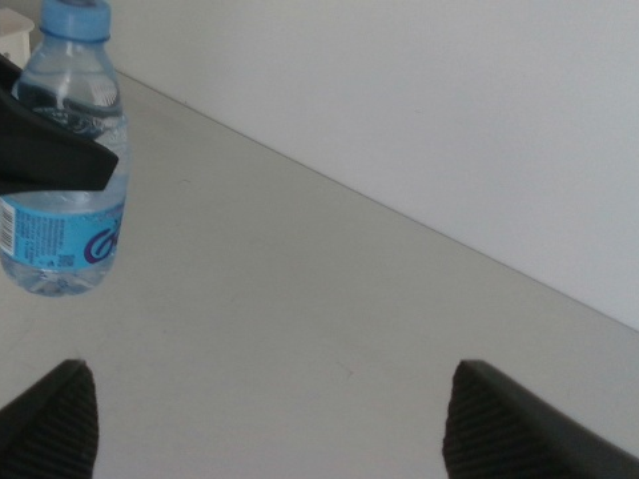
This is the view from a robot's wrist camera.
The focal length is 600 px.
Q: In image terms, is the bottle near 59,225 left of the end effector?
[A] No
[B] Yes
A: [B] Yes
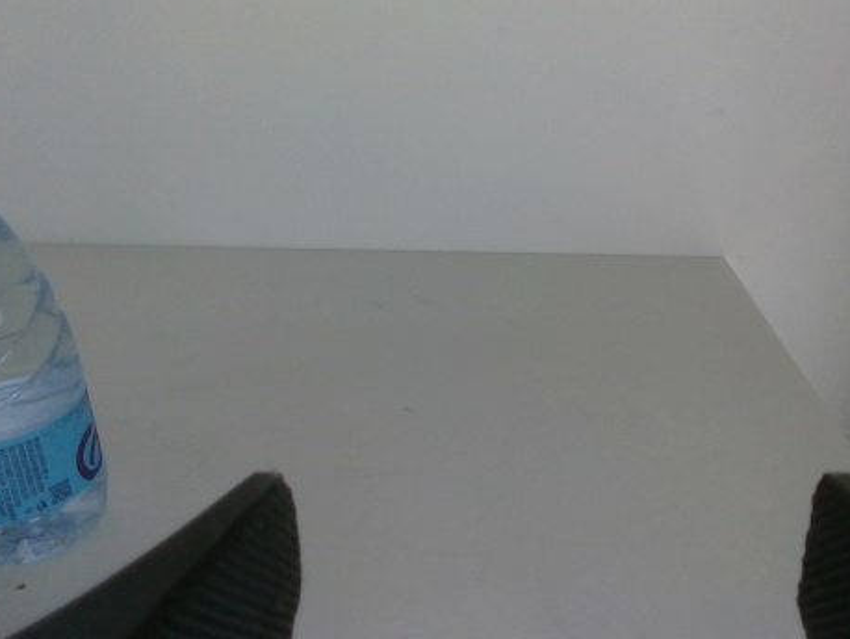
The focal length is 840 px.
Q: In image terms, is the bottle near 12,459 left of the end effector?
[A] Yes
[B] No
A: [A] Yes
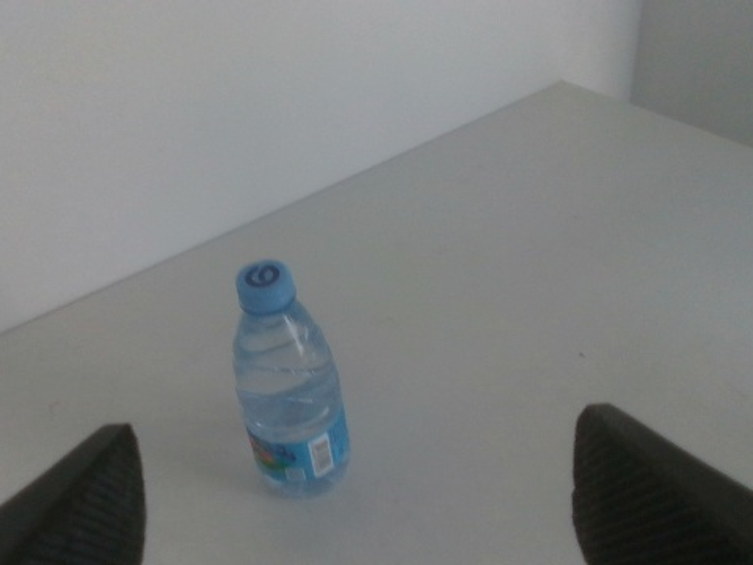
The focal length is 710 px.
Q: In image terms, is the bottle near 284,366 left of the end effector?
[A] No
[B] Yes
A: [B] Yes
